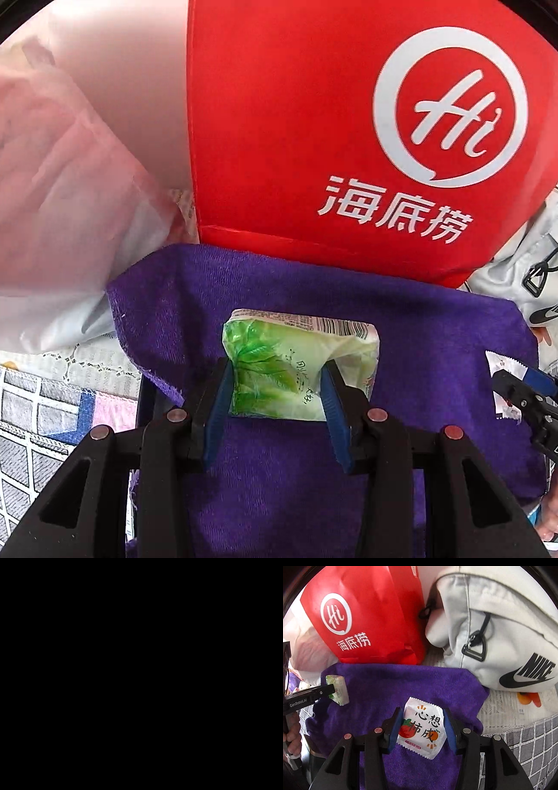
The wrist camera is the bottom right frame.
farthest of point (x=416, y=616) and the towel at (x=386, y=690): The towel at (x=386, y=690)
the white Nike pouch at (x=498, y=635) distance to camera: 9.1 centimeters
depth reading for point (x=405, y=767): 11.1 centimeters
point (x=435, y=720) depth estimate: 11.0 centimeters
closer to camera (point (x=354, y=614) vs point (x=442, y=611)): Point (x=354, y=614)
